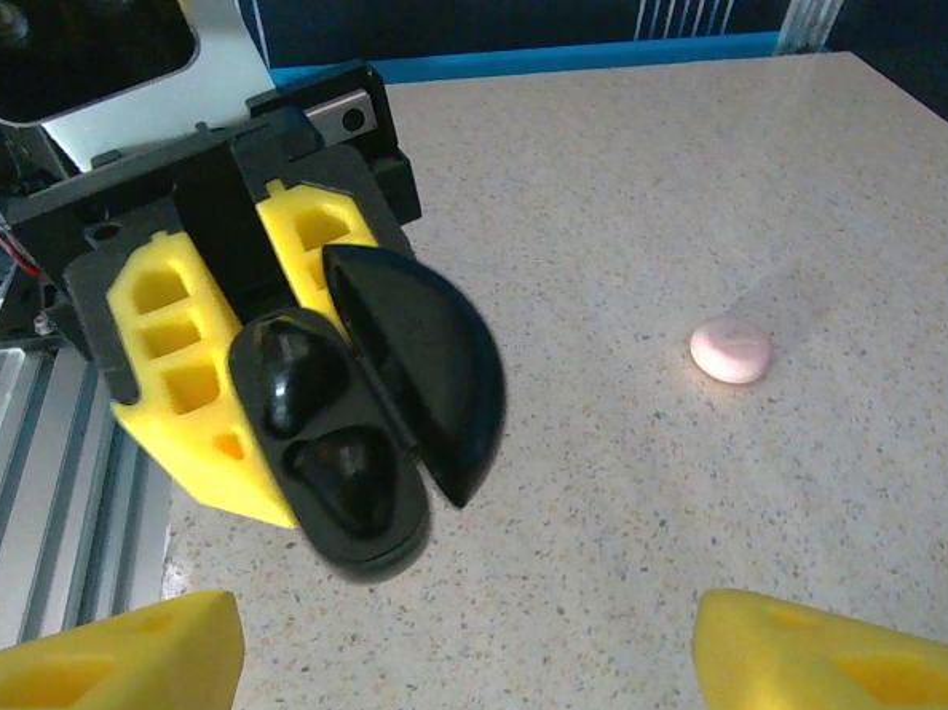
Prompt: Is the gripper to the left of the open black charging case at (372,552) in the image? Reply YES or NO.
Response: NO

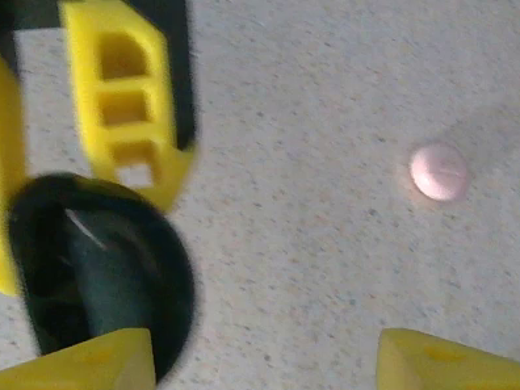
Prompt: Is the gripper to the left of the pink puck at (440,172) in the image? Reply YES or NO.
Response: YES

